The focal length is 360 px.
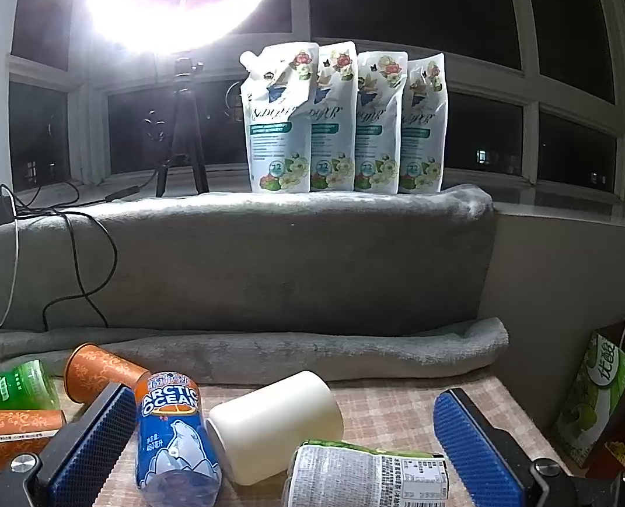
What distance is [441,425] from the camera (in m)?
0.103

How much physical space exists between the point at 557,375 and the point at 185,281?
0.621 metres

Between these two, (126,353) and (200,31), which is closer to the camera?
(126,353)

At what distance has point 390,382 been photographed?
15.00 inches

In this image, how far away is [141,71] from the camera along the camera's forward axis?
946mm

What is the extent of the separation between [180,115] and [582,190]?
5.256 feet

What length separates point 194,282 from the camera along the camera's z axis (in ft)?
1.271

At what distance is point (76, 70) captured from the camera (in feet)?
2.846

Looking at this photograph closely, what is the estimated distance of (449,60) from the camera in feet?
3.457

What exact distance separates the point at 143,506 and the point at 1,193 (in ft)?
1.445

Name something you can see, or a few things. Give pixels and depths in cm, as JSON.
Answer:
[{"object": "green-labelled cup", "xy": [366, 502], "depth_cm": 16.1}, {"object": "white cup", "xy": [276, 433], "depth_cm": 23.6}, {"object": "blue Arctic Ocean cup", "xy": [175, 442], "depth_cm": 21.1}, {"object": "grey blanket roll", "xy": [223, 352], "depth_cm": 37.0}]

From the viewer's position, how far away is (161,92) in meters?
1.017

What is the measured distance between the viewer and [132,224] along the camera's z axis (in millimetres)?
362

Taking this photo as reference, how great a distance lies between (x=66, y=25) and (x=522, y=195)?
68.07 inches

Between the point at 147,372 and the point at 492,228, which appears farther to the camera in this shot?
the point at 492,228

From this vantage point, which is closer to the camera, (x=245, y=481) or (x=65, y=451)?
(x=65, y=451)

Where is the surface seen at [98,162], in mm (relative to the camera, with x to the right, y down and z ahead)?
(-692, -318, 1009)

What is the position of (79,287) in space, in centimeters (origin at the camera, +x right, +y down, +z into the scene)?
(-28.2, 3.6, 36.9)
